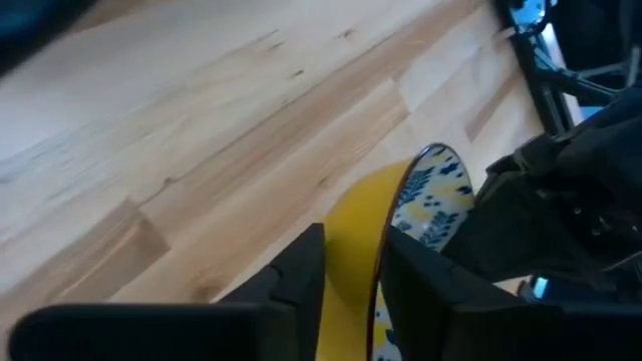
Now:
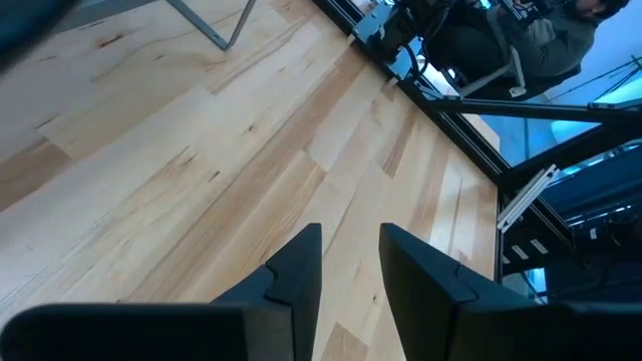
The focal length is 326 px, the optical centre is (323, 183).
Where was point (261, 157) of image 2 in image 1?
[349, 72]
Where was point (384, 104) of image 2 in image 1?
[489, 56]
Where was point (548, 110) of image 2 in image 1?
out of view
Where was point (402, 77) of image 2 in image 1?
[522, 30]
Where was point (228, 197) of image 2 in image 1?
[304, 105]
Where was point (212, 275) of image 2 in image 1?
[268, 184]
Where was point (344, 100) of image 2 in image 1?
[451, 36]
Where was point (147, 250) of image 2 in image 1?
[210, 136]
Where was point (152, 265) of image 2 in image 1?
[212, 154]
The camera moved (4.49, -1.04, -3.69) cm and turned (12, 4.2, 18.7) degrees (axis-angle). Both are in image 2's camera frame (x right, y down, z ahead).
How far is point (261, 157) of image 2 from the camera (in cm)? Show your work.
In image 1: (349, 72)
Lens distortion: small
Corrected for the turn = (349, 72) rotated by (-12, -4.2, -18.7) degrees = (300, 144)
Parallax in x = 300 - 261 = 39 px
Pixels from centre = 300 - 323 = -23 px
Depth = (focal length * move right - pixels from centre * move ahead) / parallax = (326 * 4.49 - (-23) * (-3.69)) / 39 = (1463.74 - 84.87) / 39 = 1378.87 / 39 = 35.4 cm
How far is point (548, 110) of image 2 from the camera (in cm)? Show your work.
In image 1: out of view, so can't triangulate
Depth ~ 53.3 cm
